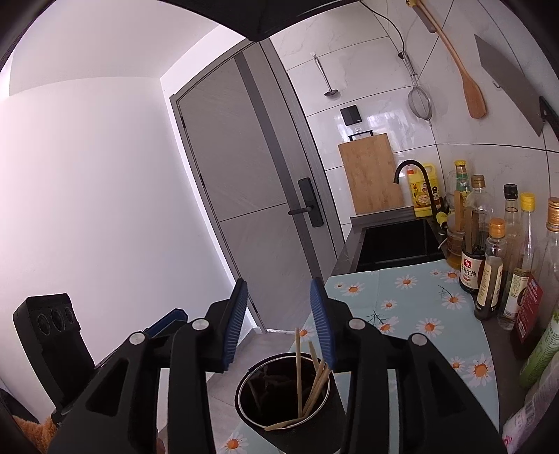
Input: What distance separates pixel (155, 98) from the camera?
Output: The camera is 1.3 metres from pixel (155, 98).
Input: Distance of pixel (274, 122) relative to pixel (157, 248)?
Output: Best guess: 1.1 metres.
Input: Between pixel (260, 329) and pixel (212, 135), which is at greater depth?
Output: Pixel (260, 329), it's more distant.
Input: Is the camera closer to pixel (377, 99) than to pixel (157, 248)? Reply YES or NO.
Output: YES
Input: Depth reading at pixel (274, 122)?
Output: Somewhere near 1.1 metres.
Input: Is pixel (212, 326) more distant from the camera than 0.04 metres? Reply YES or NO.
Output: YES
